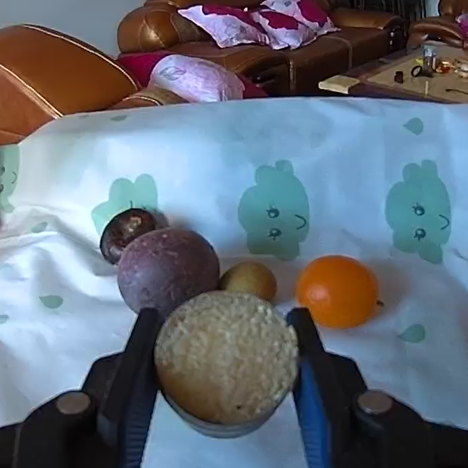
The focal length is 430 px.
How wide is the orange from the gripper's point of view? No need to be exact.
41 mm

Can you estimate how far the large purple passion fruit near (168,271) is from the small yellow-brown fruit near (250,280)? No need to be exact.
42 mm

